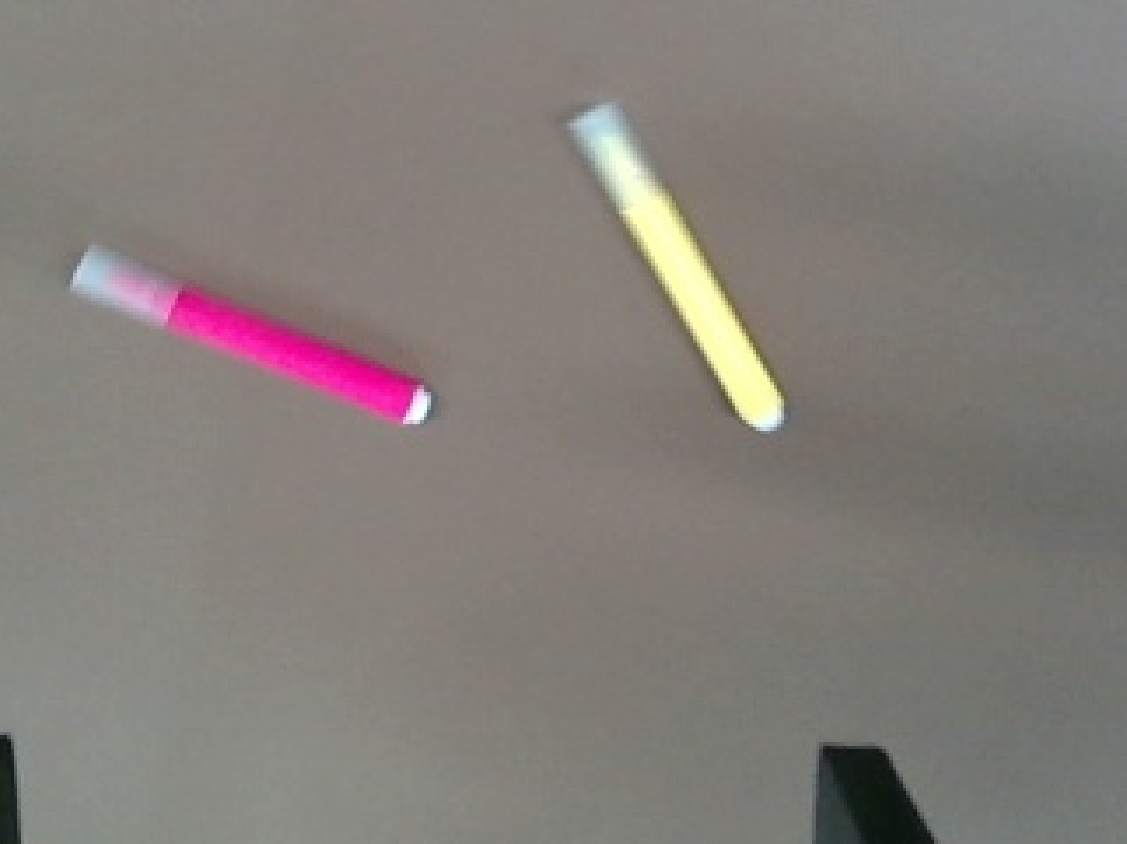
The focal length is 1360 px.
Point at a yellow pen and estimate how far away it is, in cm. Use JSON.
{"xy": [600, 131], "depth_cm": 45.9}
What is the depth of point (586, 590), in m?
0.523
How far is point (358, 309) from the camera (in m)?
0.485
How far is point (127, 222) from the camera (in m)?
0.476
